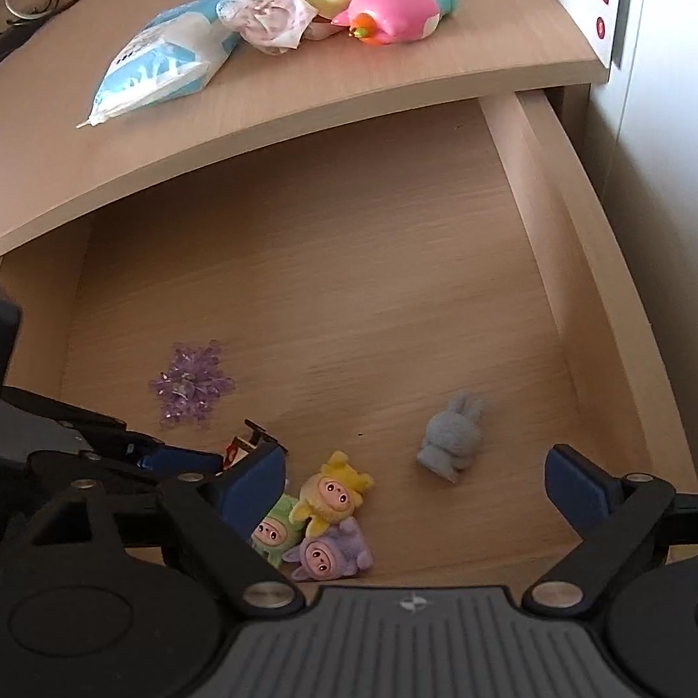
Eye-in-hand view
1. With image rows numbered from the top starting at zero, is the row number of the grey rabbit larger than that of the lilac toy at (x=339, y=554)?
No
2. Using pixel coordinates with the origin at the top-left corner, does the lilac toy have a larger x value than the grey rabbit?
No
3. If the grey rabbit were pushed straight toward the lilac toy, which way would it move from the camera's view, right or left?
Left
